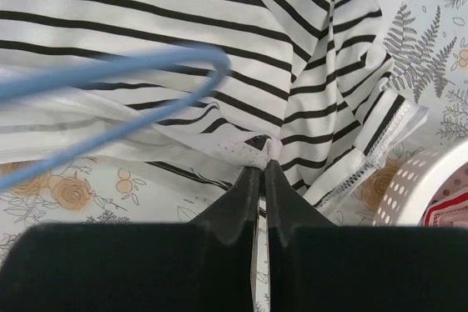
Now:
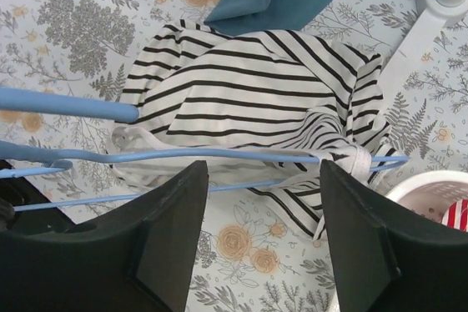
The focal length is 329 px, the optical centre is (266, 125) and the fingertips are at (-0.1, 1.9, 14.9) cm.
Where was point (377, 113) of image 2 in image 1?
[373, 41]
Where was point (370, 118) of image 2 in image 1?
[363, 48]
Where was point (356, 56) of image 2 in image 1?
out of view
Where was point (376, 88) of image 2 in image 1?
out of view
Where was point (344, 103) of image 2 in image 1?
[316, 27]
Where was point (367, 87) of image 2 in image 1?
out of view
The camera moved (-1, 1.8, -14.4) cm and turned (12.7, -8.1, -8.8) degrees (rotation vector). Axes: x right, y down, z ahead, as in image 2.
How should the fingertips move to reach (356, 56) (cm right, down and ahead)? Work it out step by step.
Match in image 1: out of view, so can't triangulate
Depth by eye ≈ 37.2 cm
Right of the camera = (x - centre x) * depth / focal length = (356 - 266) * 37.2 / 329 = 10.2 cm
Down from the camera = (y - centre y) * depth / focal length = (56 - 125) * 37.2 / 329 = -7.8 cm
From the fingertips = (right, down, depth) - fingertips = (10.2, -7.8, 37.2) - (-0.1, 1.9, 14.9) = (10.3, -9.7, 22.3) cm
Between the fingers? no
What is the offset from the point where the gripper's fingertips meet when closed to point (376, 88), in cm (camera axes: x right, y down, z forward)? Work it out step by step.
Match in image 1: out of view, so can't triangulate
Depth by eye ≈ 35.4 cm
Right of the camera = (x - centre x) * depth / focal length = (376 - 266) * 35.4 / 329 = 11.8 cm
Down from the camera = (y - centre y) * depth / focal length = (88 - 125) * 35.4 / 329 = -4.0 cm
From the fingertips = (right, down, depth) - fingertips = (11.8, -4.0, 35.4) - (-0.1, 1.9, 14.9) = (11.9, -5.9, 20.5) cm
Between the fingers? no
